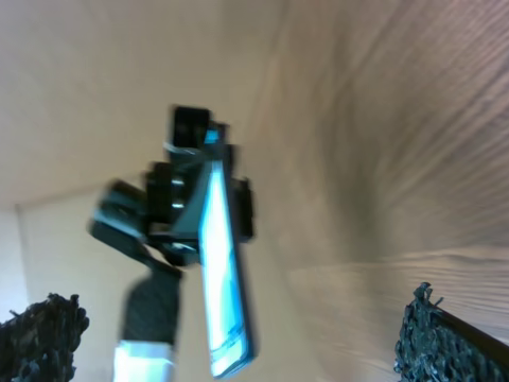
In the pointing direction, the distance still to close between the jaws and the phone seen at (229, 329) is 0.074 m.
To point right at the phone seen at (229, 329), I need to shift 0.009 m to the left and 0.084 m down.
